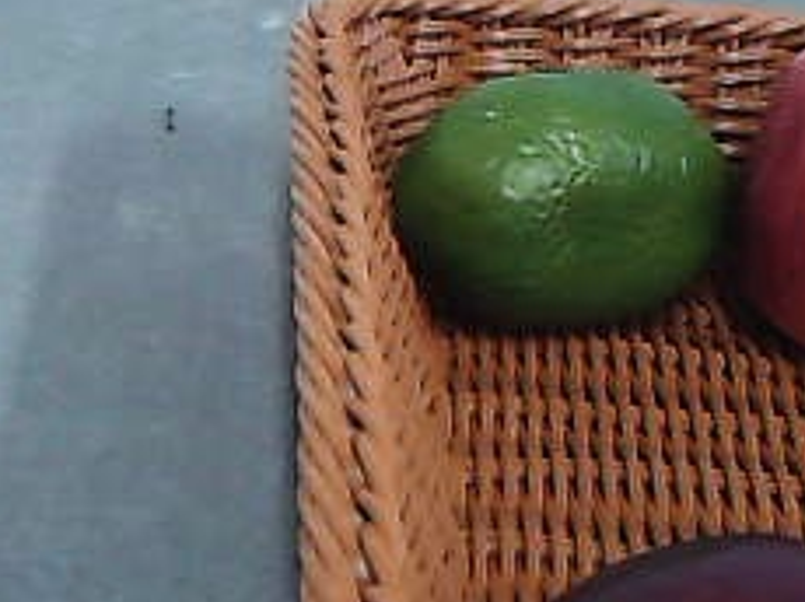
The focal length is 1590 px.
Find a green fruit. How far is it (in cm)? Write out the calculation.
Pixel: (558, 201)
Opposite edges: (560, 75), (560, 327)
Apparent span = 327 - 75 = 252 px
Physical span ~ 5.6 cm
Distance = focal length * physical span / apparent span = 1590 * 5.6 / 252 = 35.3 cm
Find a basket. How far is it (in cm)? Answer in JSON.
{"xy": [481, 467], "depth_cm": 32.3}
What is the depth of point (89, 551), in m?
0.307
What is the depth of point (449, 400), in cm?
34.1
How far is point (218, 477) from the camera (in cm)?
32.9
